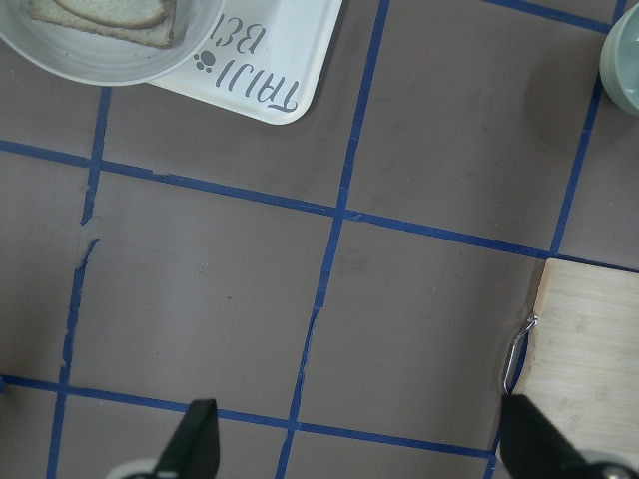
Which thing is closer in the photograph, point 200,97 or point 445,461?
point 200,97

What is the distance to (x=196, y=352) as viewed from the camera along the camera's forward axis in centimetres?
49.0

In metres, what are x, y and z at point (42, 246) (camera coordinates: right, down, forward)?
(-0.280, 0.010, 0.456)

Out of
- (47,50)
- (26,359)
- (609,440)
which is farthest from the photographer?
(609,440)

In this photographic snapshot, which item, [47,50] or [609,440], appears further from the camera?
[609,440]

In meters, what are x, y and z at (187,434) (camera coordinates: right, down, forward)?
(-0.036, 0.052, 0.121)

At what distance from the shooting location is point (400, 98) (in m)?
0.467

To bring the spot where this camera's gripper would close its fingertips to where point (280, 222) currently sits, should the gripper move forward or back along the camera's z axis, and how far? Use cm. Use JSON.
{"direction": "forward", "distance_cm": 31.7}

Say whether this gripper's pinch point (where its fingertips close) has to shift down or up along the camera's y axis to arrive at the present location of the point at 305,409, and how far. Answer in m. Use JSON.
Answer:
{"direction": "down", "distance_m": 0.131}

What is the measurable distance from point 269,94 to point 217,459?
37.4 cm

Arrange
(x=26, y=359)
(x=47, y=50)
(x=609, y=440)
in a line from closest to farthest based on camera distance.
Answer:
1. (x=47, y=50)
2. (x=26, y=359)
3. (x=609, y=440)

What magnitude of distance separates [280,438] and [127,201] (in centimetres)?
30.3

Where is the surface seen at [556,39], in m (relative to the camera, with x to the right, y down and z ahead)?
(0.236, -0.202, 0.470)

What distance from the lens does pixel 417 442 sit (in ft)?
1.727

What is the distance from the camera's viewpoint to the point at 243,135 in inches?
18.11

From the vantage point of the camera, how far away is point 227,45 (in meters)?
0.445

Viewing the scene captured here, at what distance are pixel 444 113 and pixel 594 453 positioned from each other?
1.394 feet

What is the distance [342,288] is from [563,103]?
30.2cm

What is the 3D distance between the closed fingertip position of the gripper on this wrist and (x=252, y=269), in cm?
33.4

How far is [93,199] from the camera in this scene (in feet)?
1.488

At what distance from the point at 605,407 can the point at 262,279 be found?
417 mm

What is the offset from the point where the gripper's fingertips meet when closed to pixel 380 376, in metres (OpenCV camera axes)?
(0.051, 0.095, 0.351)

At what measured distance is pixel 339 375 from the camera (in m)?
0.507

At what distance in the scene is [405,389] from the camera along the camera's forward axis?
515 millimetres

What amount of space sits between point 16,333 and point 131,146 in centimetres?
22.7

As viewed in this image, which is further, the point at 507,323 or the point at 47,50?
the point at 507,323

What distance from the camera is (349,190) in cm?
47.7
